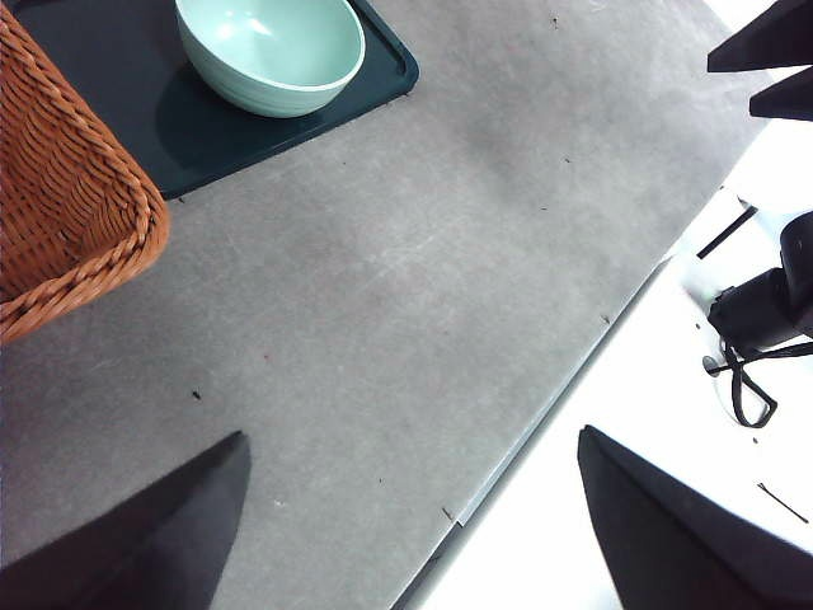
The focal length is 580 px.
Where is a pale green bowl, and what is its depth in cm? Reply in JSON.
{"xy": [277, 57], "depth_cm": 42.4}
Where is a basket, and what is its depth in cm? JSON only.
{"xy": [83, 212], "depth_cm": 29.0}
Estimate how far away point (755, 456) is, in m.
0.479
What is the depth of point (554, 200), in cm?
50.6
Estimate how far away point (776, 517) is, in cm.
46.0
